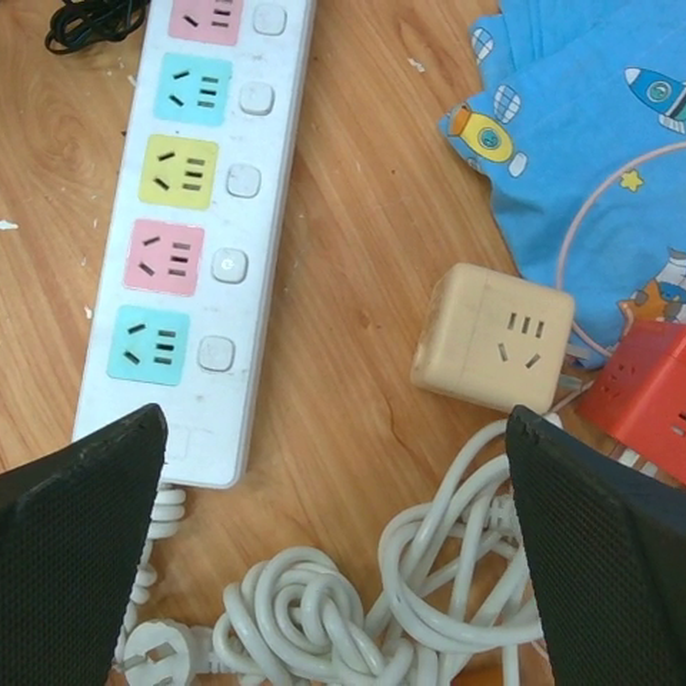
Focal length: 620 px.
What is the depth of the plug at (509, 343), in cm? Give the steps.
True span ≈ 6.1 cm
Edges: (428, 320), (562, 359)
Span in the image = √((562 − 428)² + (359 − 320)²) = 140 px
Distance from the camera = focal length × true span / span in the image = 620 × 6.1 / 140 = 27.0 cm
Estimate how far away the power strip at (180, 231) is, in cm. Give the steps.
True span ≈ 7.9 cm
Edges: (111, 220), (278, 247)
Span in the image = √((278 − 111)² + (247 − 220)²) = 169 px
Distance from the camera = focal length × true span / span in the image = 620 × 7.9 / 169 = 29.0 cm
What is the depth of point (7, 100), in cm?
32.2
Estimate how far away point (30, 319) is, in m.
0.312
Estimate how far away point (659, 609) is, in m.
0.073
